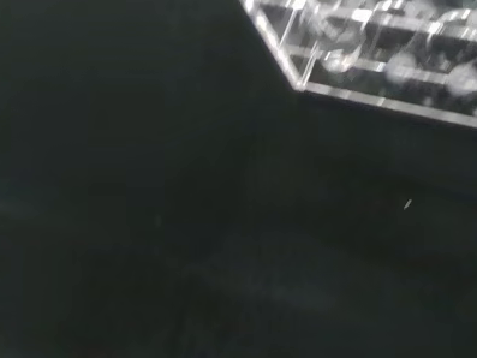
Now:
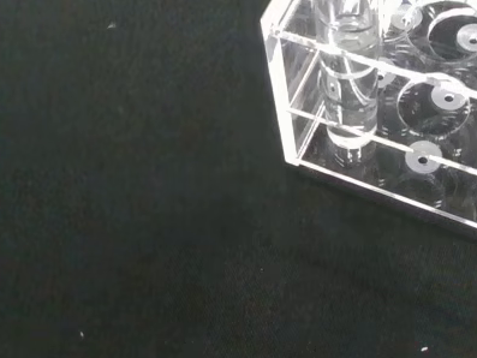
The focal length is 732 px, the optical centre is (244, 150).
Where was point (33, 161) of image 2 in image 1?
[110, 99]
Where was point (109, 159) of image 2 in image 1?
[166, 91]
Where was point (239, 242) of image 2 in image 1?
[266, 143]
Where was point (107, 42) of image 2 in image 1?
out of view
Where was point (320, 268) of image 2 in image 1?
[326, 157]
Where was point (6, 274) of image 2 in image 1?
[102, 183]
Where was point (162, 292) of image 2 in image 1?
[213, 185]
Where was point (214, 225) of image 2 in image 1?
[246, 133]
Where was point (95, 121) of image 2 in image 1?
[152, 64]
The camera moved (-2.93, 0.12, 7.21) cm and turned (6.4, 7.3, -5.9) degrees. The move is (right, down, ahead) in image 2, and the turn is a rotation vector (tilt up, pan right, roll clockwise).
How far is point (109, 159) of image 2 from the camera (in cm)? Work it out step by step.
Match in image 1: (166, 91)
Lens distortion: small
Without the rotation = (166, 91) rotated by (-6.4, -7.3, 5.9) degrees = (73, 160)
Parallax in x = 73 - 109 = -36 px
Pixels from centre = 73 - 244 = -171 px
Depth = (focal length × move right - pixels from centre × move ahead) / parallax = (732 × (-2.93) - (-171) × 7.21) / (-36) = (-2144.76 - (-1232.91)) / (-36) = -911.85 / (-36) = 25.3 cm
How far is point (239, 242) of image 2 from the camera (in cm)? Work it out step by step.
Match in image 1: (266, 143)
Lens distortion: small
Without the rotation = (266, 143) rotated by (-6.4, -7.3, 5.9) degrees = (169, 223)
Parallax in x = 169 - 239 = -70 px
Pixels from centre = 169 - 244 = -75 px
Depth = (focal length × move right - pixels from centre × move ahead) / parallax = (732 × (-2.93) - (-75) × 7.21) / (-70) = (-2144.76 - (-540.75)) / (-70) = -1604.01 / (-70) = 22.9 cm
